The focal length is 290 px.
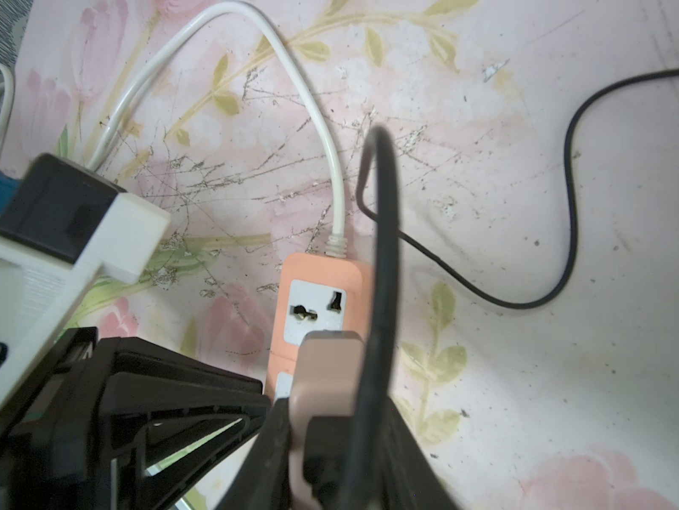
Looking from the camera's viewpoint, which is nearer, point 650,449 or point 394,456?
point 394,456

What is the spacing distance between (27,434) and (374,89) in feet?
0.709

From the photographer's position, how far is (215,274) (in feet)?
0.718

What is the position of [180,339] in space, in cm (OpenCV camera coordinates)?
(-12.9, 6.4, 22.8)

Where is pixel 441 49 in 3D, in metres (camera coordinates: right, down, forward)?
(0.060, -0.113, 0.169)

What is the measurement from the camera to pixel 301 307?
0.530 feet

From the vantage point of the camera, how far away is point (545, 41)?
15.2cm

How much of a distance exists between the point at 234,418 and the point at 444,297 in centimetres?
12.8

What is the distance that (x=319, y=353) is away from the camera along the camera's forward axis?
93mm

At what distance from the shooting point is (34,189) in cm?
9.5

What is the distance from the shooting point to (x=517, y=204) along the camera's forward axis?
0.504ft

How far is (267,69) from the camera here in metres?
0.209

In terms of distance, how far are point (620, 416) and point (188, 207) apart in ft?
0.954

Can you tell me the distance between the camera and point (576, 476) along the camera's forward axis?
0.466 ft

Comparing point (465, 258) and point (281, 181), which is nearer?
point (465, 258)

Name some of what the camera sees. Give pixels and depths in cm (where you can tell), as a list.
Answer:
- black cord (569,177)
- pinkish plug (324,370): 8.6 cm

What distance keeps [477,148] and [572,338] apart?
0.334 ft
